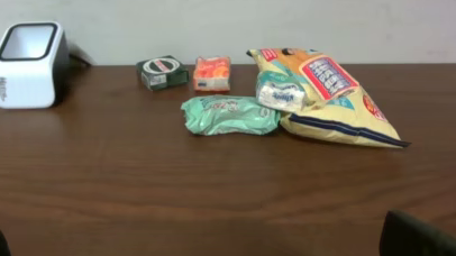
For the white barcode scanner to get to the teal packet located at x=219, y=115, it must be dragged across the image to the right.
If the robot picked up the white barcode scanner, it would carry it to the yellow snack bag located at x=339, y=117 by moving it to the right in the frame.
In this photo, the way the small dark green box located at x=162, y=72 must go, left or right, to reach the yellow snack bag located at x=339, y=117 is right.
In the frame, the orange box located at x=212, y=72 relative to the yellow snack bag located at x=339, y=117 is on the left.
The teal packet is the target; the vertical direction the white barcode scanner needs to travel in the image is down.
